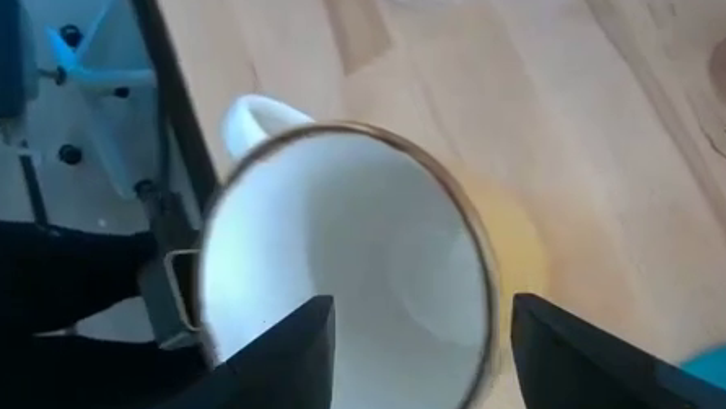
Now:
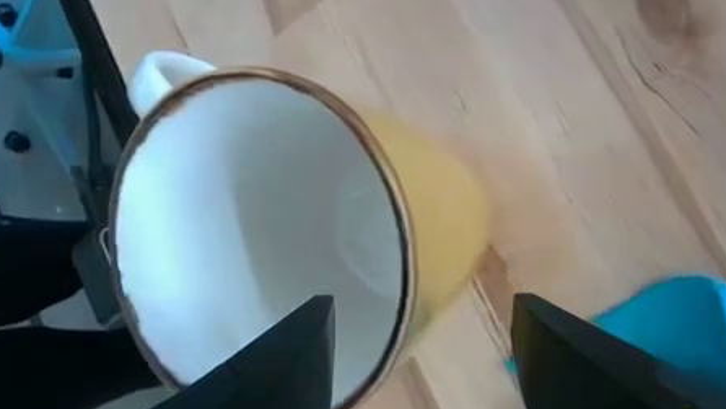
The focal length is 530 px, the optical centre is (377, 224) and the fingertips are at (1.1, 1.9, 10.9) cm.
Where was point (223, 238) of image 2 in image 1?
[296, 274]
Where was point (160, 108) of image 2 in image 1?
[258, 153]
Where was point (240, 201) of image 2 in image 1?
[313, 240]
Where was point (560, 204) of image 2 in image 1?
[622, 262]
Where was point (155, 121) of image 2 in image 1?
[252, 163]
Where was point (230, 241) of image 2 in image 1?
[302, 278]
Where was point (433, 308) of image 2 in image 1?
[501, 366]
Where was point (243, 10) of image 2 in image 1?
[316, 52]
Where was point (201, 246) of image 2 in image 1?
[275, 281]
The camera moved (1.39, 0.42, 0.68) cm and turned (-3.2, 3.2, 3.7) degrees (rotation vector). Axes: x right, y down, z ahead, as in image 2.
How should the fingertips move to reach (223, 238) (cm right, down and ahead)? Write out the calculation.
Same point in image 1: (296, 274)
Lens distortion: small
Without the rotation = (296, 274) rotated by (3.2, -3.2, -3.7) degrees = (268, 251)
Parallax in x = 268 - 223 = 45 px
Pixels from centre = 268 - 377 = -109 px
Depth = (focal length * move right - pixels from centre * move ahead) / parallax = (530 * 1.39 - (-109) * 0.68) / 45 = (736.7 - (-74.12)) / 45 = 810.82 / 45 = 18.0 cm
Right of the camera = (x - centre x) * depth / focal length = (223 - 377) * 18.0 / 530 = -5.2 cm
Down from the camera = (y - centre y) * depth / focal length = (238 - 224) * 18.0 / 530 = 0.5 cm
Offset = (right, down, depth) - fingertips = (-5.2, 0.5, 18.0) - (1.1, 1.9, 10.9) = (-6.3, -1.4, 7.1) cm
Would the fingertips close on that exact spot? no
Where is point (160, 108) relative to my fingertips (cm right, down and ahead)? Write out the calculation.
Same point in image 1: (258, 153)
Lens distortion: small
Without the rotation = (258, 153) rotated by (3.2, -3.2, -3.7) degrees = (220, 130)
Parallax in x = 220 - 160 = 60 px
Pixels from centre = 220 - 377 = -157 px
Depth = (focal length * move right - pixels from centre * move ahead) / parallax = (530 * 1.39 - (-157) * 0.68) / 60 = (736.7 - (-106.76)) / 60 = 843.46 / 60 = 14.1 cm
Right of the camera = (x - centre x) * depth / focal length = (160 - 377) * 14.1 / 530 = -5.8 cm
Down from the camera = (y - centre y) * depth / focal length = (108 - 224) * 14.1 / 530 = -3.1 cm
Offset = (right, down, depth) - fingertips = (-5.8, -3.1, 14.1) - (1.1, 1.9, 10.9) = (-6.9, -5.0, 3.2) cm
Would the fingertips close on that exact spot? no
